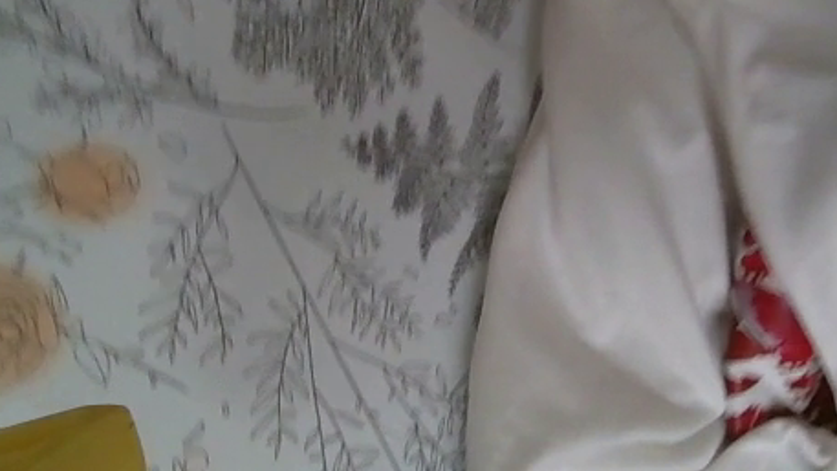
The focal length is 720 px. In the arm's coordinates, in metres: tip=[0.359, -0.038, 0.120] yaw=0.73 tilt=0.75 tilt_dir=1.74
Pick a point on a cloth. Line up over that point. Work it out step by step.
Cloth: at (737, 77)
Spot straight below the gripper: (315, 361)
Error right in the picture ≈ 0.121 m
Error up in the picture ≈ 0.081 m
Picture right, in the arm's axes = (cos(yaw), sin(yaw)) = (cos(0.73), sin(0.73)) = (0.745, 0.667)
Picture up, in the arm's axes = (-sin(yaw), cos(yaw)) = (-0.667, 0.745)
Move = error right × picture right + error up × picture up = 0.121 × (0.745, 0.667) + 0.081 × (-0.667, 0.745) = (0.036, 0.141) m
New position = tip + move = (0.359, -0.038) + (0.036, 0.141) = (0.395, 0.103) m
Length of the move = √(0.036² + 0.141²) = 0.146 m
Already lined up (within 0.02 m)? 0.146 ≥ 0.02, so no
